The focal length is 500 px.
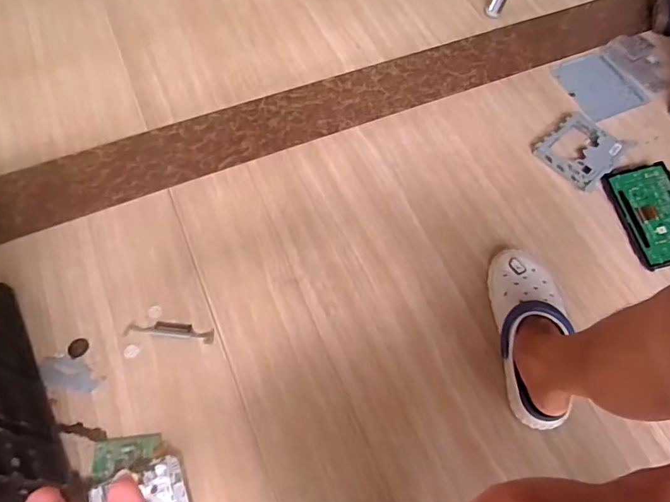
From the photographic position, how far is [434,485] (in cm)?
69.6

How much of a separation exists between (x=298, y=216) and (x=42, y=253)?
0.42 meters

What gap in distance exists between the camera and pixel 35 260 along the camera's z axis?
90.8cm

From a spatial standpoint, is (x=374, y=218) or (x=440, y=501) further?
(x=374, y=218)

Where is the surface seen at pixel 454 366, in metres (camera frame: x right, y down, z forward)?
(0.193, 0.183, 0.774)

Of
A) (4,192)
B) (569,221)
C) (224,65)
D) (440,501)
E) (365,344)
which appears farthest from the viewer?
(224,65)

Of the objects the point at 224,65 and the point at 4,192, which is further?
the point at 224,65

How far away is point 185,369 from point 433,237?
45.8 centimetres

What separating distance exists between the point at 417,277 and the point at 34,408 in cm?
58.9

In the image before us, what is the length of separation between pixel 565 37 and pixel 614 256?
564 millimetres

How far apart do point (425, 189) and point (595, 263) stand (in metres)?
0.34

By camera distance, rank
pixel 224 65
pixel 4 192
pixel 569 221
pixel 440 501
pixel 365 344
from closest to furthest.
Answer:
1. pixel 440 501
2. pixel 365 344
3. pixel 569 221
4. pixel 4 192
5. pixel 224 65

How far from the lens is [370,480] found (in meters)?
0.71

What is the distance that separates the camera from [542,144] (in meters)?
0.95

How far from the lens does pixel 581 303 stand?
806 mm

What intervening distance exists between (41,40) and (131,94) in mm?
266

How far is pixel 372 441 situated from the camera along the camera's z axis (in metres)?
0.73

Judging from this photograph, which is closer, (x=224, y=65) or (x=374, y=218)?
(x=374, y=218)

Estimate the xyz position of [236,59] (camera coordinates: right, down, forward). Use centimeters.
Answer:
(-20.6, -41.6, 111.6)

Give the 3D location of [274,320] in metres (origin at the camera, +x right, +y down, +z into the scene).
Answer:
(-0.093, 0.111, 0.828)

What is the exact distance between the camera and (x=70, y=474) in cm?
73.7

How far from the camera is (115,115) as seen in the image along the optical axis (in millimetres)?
1054

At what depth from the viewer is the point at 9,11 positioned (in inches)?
47.90
